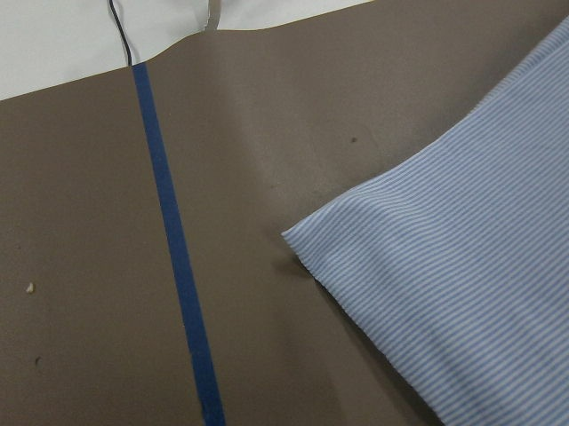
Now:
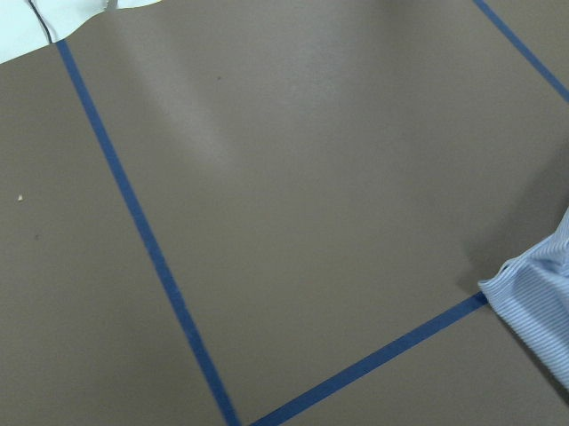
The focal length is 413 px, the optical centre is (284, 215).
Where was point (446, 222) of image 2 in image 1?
out of view
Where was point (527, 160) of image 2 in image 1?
out of view
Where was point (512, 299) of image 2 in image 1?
out of view
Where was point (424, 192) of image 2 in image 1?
out of view
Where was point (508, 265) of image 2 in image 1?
out of view
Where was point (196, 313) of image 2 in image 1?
out of view
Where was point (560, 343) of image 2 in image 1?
out of view
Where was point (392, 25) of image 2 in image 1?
out of view
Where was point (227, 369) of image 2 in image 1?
out of view
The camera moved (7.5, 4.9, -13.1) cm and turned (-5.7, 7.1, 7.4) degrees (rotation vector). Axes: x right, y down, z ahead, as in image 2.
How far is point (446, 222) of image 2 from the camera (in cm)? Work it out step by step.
Same point in image 1: out of view, so can't triangulate
Depth ≈ 33.8 cm
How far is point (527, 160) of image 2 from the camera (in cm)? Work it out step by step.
Same point in image 1: out of view, so can't triangulate
Depth ≈ 35.8 cm
